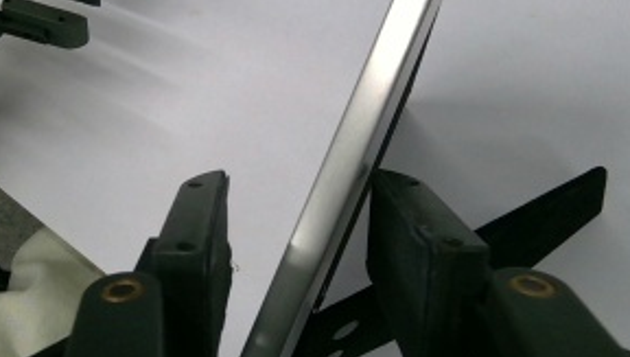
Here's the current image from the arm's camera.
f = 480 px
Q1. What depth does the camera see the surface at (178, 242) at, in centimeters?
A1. ~7 centimeters

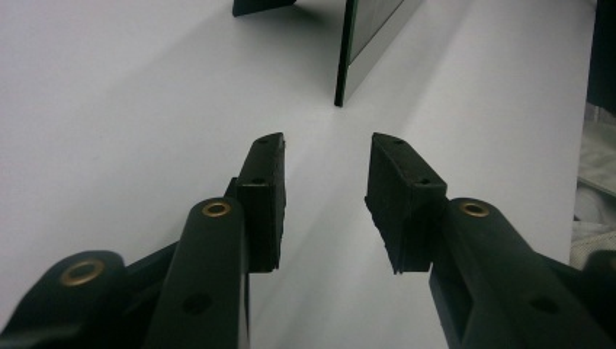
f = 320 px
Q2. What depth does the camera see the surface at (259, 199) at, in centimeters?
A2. ~8 centimeters

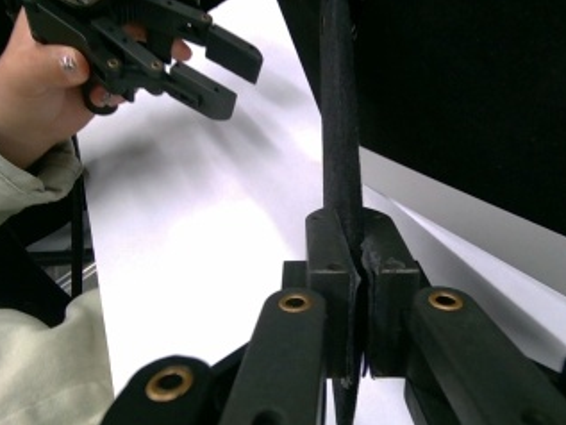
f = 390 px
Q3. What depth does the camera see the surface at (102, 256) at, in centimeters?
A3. ~30 centimeters

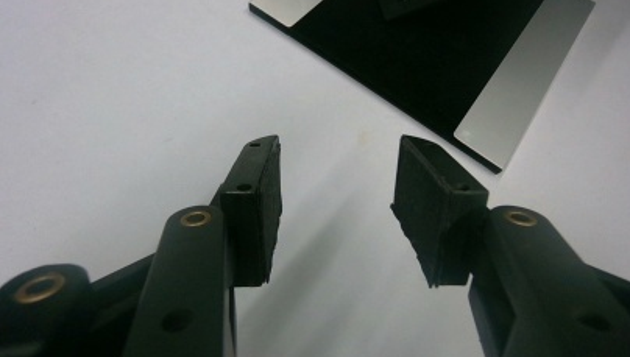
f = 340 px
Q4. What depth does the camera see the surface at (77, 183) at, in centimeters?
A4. ~14 centimeters

